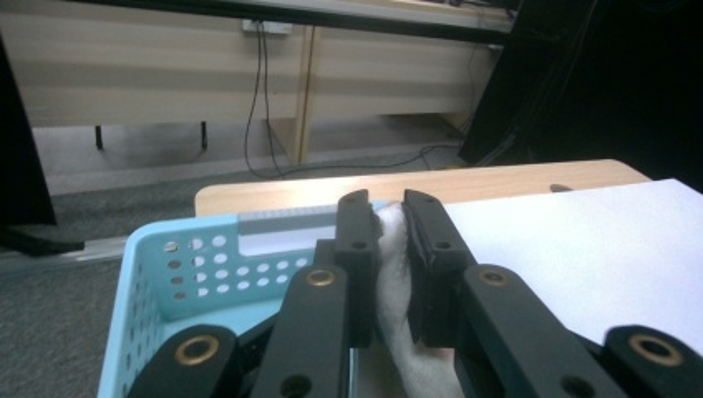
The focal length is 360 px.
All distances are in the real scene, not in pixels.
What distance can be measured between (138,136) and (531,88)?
5.538ft

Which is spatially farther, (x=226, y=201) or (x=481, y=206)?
(x=481, y=206)

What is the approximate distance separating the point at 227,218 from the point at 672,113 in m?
1.370

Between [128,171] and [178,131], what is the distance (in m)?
0.349

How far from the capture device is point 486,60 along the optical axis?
172.4 cm

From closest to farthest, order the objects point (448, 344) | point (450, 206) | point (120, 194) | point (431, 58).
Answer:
point (448, 344) → point (450, 206) → point (120, 194) → point (431, 58)

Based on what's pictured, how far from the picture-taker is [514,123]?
154.3 centimetres

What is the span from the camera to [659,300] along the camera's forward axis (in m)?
0.380

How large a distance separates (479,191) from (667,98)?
99.8cm

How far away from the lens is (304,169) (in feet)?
5.355

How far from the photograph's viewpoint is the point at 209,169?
4.914 ft

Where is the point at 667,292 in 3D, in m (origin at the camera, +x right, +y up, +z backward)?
(0.347, -0.103, -0.393)

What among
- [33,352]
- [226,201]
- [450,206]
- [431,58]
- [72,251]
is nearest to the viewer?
[226,201]

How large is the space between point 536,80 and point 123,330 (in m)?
1.602

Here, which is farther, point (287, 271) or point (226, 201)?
point (226, 201)

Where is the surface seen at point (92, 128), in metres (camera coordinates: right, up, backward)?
(-1.143, 0.311, -1.569)

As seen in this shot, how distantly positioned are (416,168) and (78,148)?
4.875 ft

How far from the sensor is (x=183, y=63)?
3.906 feet

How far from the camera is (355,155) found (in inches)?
71.07

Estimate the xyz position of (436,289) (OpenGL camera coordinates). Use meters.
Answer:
(0.018, -0.019, -0.076)

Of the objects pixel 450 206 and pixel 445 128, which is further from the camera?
pixel 445 128

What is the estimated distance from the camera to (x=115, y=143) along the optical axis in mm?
1521

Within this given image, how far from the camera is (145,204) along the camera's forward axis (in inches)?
50.21
